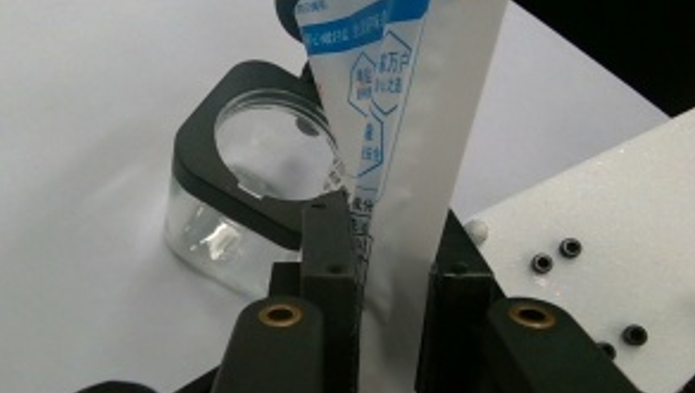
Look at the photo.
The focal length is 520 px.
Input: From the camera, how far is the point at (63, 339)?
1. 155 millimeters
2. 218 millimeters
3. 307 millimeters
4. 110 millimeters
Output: 2
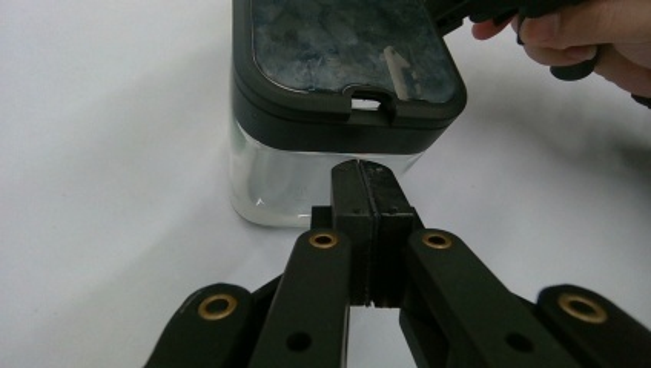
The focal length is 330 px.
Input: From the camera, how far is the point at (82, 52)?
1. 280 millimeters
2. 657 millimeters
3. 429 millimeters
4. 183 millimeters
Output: 4
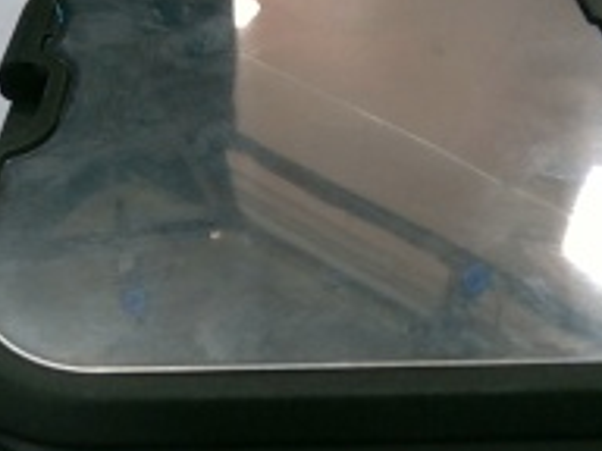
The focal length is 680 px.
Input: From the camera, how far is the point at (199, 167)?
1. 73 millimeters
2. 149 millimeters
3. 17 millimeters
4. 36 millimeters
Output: 1
